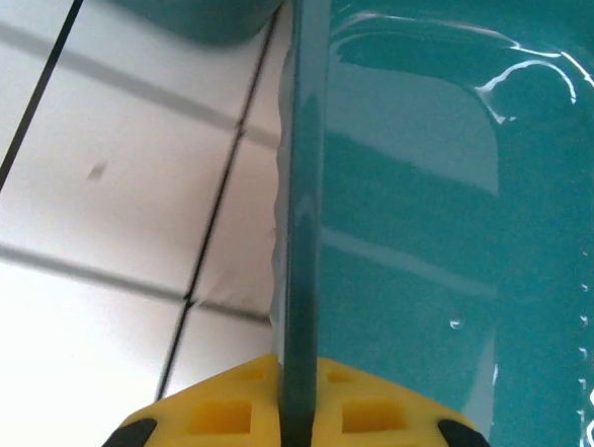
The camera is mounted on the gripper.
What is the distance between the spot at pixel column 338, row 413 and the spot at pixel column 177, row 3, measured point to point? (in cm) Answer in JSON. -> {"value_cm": 19.4}
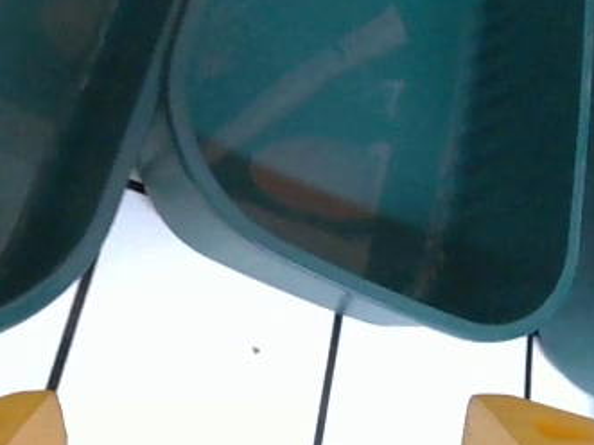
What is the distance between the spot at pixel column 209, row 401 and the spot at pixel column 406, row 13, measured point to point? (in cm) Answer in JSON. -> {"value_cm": 20.2}
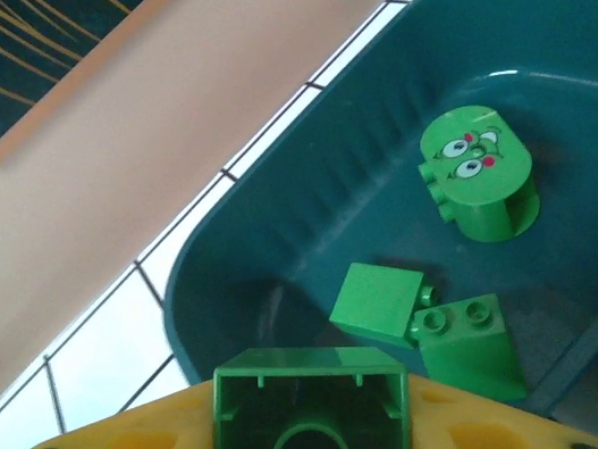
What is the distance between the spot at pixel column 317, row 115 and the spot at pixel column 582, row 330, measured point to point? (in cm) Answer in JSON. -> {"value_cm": 15.1}
